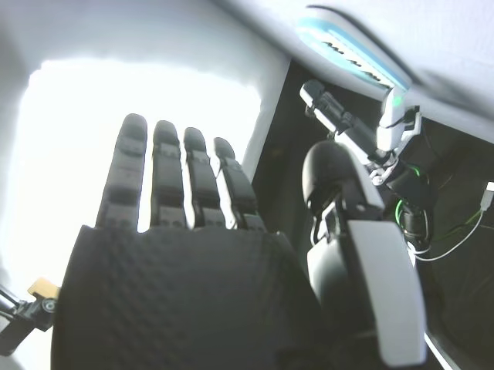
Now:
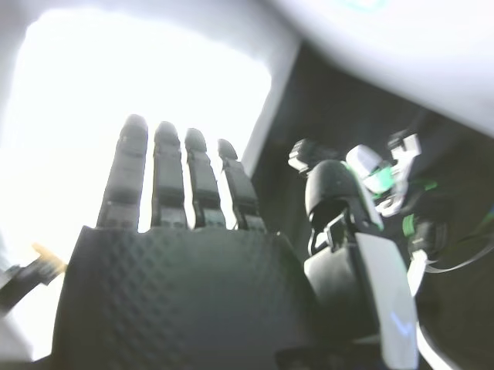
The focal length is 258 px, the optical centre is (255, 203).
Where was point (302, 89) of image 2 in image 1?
[293, 106]
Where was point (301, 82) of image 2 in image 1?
[291, 101]
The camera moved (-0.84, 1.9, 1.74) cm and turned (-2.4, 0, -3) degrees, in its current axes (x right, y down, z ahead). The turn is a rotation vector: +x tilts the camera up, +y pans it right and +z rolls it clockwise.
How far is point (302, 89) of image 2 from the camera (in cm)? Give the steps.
Same point in image 1: (293, 106)
Lens distortion: small
Corrected for the turn = (293, 106) rotated by (2.4, 0, 3) degrees = (299, 96)
Parallax in y = 96 − 89 = 7 px, too small to triangulate
Depth by eye ≈ 84.5 cm
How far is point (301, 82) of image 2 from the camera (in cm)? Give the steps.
Same point in image 1: (291, 101)
Lens distortion: small
Corrected for the turn = (291, 101) rotated by (2.4, 0, 3) degrees = (297, 90)
Parallax in y = 90 − 82 = 8 px, too small to triangulate
Depth by eye ≈ 84.1 cm
